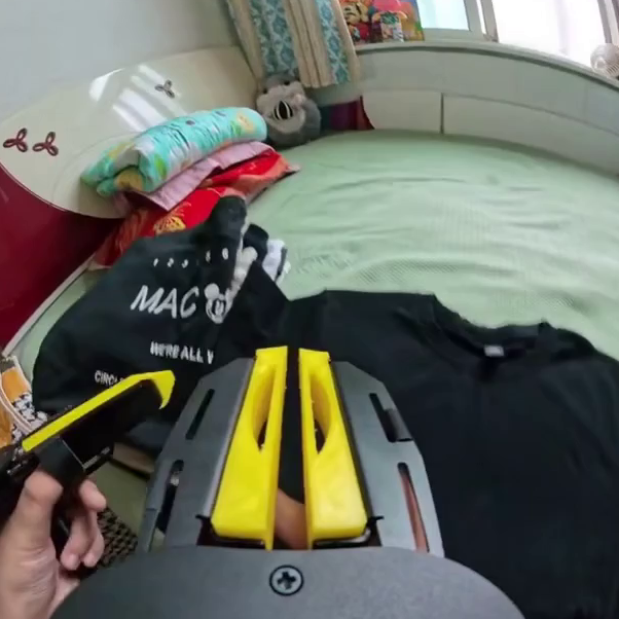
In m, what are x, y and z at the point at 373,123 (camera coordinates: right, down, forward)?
(0.328, -0.959, 1.325)

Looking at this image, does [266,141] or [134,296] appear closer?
[134,296]

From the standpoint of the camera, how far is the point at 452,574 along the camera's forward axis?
0.036 meters

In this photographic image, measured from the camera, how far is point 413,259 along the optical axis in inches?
18.73

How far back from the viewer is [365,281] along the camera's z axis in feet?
1.502

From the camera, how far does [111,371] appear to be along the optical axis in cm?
30.2

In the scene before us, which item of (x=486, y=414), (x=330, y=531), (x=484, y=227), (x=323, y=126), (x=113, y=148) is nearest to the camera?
(x=330, y=531)

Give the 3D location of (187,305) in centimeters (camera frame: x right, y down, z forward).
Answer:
(-15.3, -0.8, 34.5)

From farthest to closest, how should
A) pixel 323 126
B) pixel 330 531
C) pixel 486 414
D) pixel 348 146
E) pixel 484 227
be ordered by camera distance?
pixel 323 126, pixel 348 146, pixel 484 227, pixel 486 414, pixel 330 531

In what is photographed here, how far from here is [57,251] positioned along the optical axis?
0.660m

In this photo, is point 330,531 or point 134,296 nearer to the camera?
point 330,531

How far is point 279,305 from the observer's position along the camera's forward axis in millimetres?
403

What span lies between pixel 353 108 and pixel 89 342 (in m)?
1.549

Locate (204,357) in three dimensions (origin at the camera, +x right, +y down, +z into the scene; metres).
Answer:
(-0.123, 0.053, 0.318)

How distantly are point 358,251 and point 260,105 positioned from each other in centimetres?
120.5

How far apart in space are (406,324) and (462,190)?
53.6 centimetres

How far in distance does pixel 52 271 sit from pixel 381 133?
1450 mm

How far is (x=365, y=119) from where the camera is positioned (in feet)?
4.351

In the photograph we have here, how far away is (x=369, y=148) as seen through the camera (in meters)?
1.075

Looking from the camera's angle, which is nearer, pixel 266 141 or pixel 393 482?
pixel 393 482

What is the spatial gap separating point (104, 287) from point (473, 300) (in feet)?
1.821

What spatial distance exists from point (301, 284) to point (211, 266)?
0.550 ft

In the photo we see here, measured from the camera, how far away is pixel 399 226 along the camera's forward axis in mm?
565
